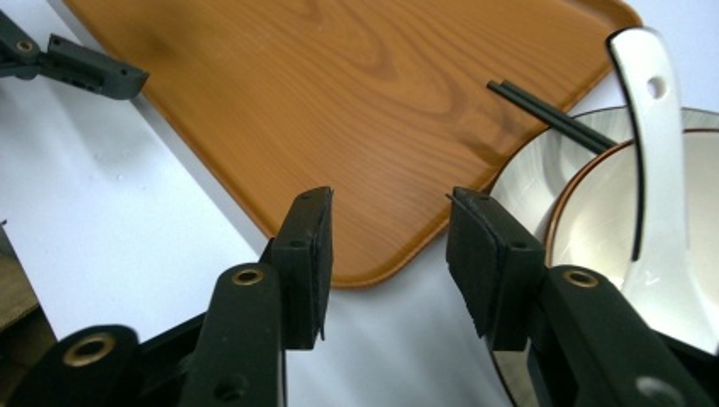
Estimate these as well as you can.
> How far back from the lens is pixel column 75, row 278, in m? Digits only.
0.174
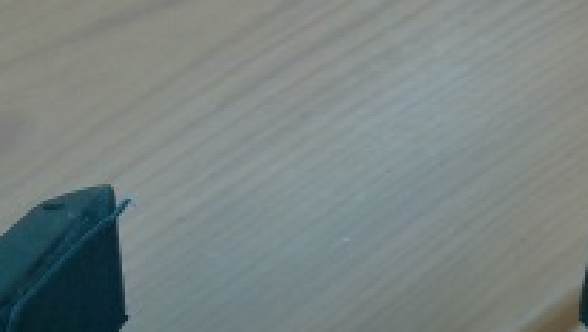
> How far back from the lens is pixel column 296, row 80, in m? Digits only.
0.168
